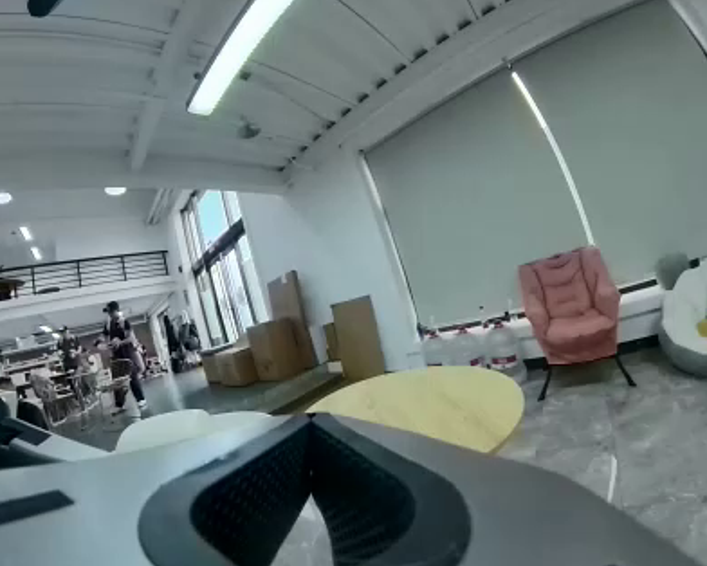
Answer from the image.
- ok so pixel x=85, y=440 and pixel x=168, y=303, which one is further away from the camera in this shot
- Pixel x=168, y=303
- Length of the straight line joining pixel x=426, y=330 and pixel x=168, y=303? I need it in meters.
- 4.81 m
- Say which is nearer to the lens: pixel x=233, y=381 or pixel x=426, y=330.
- Pixel x=426, y=330
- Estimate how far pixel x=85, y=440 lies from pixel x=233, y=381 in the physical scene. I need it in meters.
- 1.81 m
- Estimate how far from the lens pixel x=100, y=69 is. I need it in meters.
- 0.98 m
